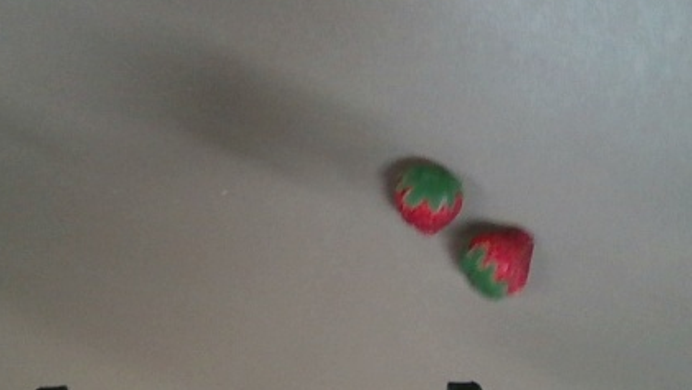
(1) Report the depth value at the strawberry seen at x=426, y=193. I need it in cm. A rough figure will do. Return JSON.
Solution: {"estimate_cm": 29}
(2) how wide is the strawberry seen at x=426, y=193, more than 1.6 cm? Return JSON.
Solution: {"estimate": true}
